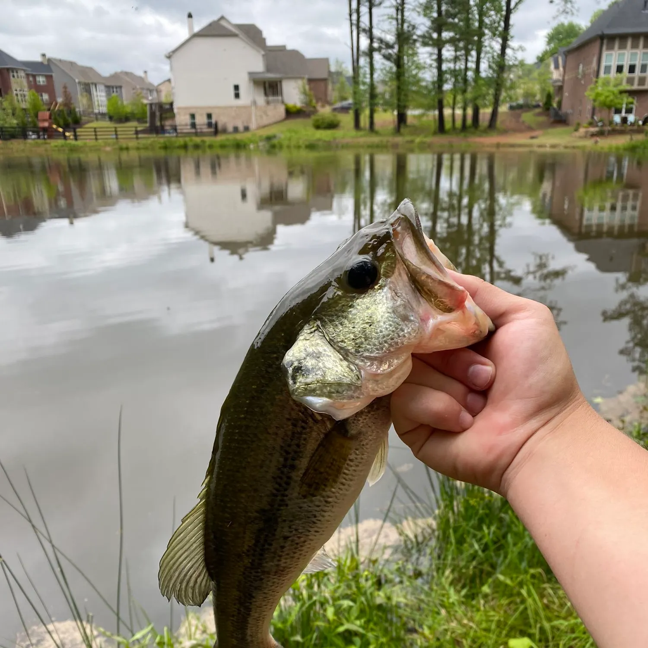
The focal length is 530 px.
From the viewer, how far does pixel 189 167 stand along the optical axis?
25.8 m

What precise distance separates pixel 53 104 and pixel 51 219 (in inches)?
2042

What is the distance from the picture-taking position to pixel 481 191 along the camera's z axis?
1642 centimetres

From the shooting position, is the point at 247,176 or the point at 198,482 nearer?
the point at 198,482

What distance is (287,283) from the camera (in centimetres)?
851

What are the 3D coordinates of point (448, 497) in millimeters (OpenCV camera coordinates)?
(828, 1153, 3537)

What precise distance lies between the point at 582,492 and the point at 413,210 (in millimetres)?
939

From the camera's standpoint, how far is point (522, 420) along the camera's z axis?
1744 mm

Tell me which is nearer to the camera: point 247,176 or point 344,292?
point 344,292

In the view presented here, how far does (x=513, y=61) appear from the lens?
124 feet

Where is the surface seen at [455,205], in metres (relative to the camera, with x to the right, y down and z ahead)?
(3.54, -3.19, 14.33)

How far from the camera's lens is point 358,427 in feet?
5.37

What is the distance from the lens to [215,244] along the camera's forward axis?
10953mm

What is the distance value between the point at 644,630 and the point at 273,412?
3.43ft

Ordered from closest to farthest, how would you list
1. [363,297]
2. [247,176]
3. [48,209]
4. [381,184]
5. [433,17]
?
[363,297]
[48,209]
[381,184]
[247,176]
[433,17]

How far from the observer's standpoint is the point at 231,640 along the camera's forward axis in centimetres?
180

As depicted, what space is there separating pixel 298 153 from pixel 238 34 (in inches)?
773

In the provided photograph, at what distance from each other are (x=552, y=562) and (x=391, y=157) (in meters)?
29.4

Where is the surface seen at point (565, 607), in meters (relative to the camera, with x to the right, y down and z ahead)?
(1.29, 1.51, 2.84)

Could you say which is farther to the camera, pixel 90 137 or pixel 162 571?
pixel 90 137

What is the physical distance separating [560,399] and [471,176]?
772 inches

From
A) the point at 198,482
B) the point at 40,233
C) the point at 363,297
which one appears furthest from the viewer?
the point at 40,233

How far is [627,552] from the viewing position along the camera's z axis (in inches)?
51.8
